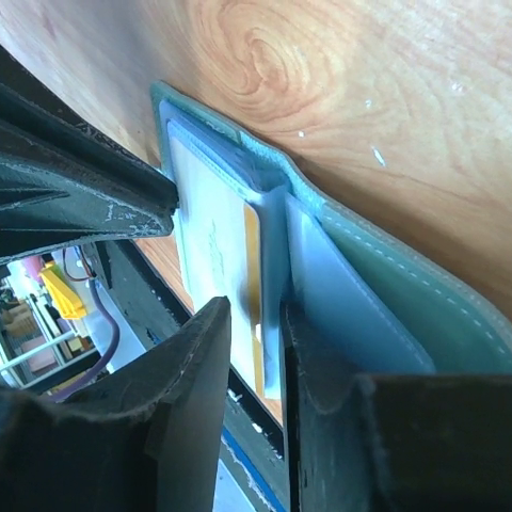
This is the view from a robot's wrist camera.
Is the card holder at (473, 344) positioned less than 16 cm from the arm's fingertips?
Yep
